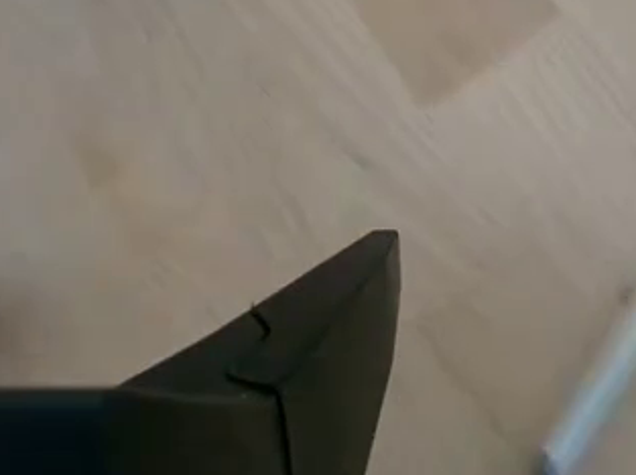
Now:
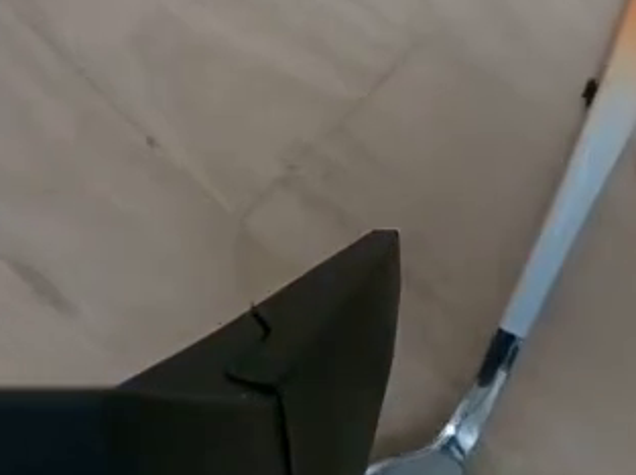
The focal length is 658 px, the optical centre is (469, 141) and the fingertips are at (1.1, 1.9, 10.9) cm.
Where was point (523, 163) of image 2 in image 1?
[572, 338]
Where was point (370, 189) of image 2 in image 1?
[474, 342]
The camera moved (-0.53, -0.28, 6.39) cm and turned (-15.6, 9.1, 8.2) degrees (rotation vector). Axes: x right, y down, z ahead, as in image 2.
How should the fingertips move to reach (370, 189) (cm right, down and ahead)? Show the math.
Same point in image 1: (474, 342)
Lens distortion: small
Corrected for the turn = (474, 342) rotated by (15.6, -9.1, -8.2) degrees = (386, 163)
Shift in y = 163 − 189 = -26 px
Pixels from centre = 163 − 141 = 22 px
Depth = (focal length × move down − pixels from centre × move ahead) / shift = (658 × (-0.28) − 22 × 6.39) / (-26) = (-184.24 − 140.58) / (-26) = -324.82 / (-26) = 12.5 cm
Right of the camera = (x − centre x) × depth / focal length = (370 − 469) × 12.5 / 658 = -1.9 cm
Down from the camera = (y − centre y) × depth / focal length = (189 − 141) × 12.5 / 658 = 0.9 cm
Offset = (right, down, depth) − fingertips = (-1.9, 0.9, 12.5) − (1.1, 1.9, 10.9) = (-3.0, -1.0, 1.6) cm
Between the fingers? no
